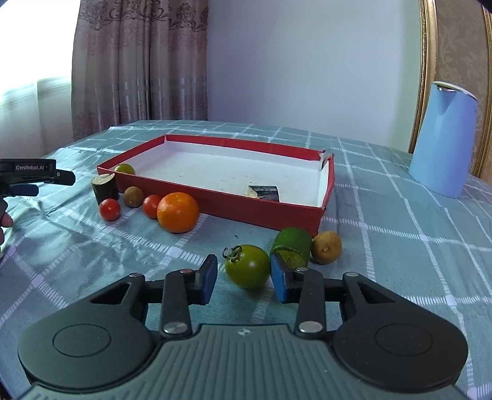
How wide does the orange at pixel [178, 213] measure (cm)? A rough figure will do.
4cm
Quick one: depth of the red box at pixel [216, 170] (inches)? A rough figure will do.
14in
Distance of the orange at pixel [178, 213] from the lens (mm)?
214mm
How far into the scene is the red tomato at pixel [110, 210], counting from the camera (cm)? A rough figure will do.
23cm
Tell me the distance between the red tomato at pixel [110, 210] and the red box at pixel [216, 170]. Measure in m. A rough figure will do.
0.18m
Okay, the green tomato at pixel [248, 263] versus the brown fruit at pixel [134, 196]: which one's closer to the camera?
the green tomato
